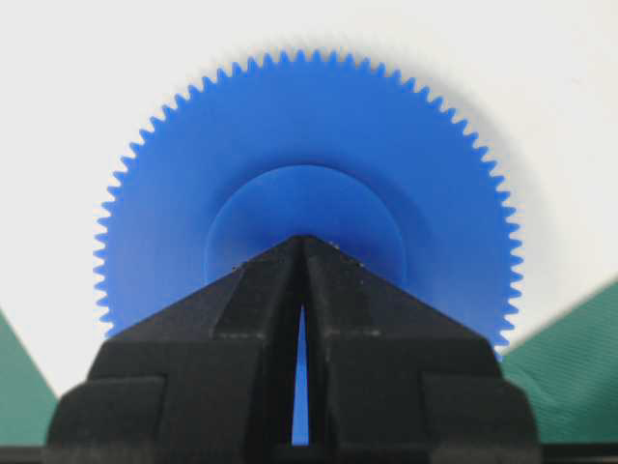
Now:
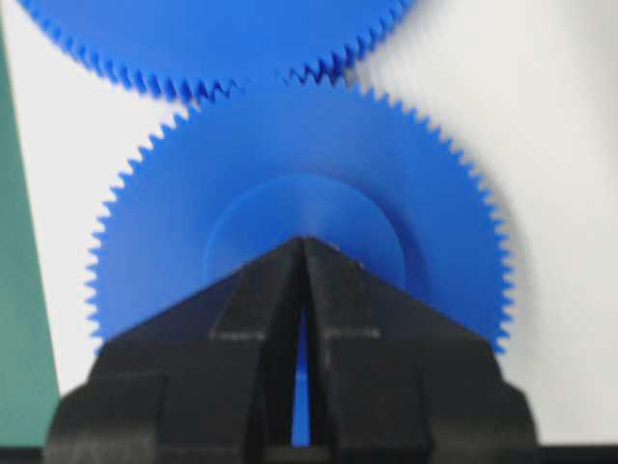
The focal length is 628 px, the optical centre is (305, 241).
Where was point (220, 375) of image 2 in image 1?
on the gripper
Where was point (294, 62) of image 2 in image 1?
out of view
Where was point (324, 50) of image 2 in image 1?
out of view
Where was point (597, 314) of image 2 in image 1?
out of view
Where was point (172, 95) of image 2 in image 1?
out of view
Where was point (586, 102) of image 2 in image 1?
out of view
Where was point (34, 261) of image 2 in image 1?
out of view
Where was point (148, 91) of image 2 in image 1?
out of view
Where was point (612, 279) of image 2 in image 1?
out of view
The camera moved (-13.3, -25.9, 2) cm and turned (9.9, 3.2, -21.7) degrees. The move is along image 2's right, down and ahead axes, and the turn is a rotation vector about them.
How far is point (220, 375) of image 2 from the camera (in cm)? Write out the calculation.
Match in image 1: it moves with the camera, so can't triangulate
Estimated depth ≈ 7.5 cm
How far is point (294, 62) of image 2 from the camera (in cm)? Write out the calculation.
Match in image 1: out of view, so can't triangulate
Estimated depth ≈ 17.7 cm
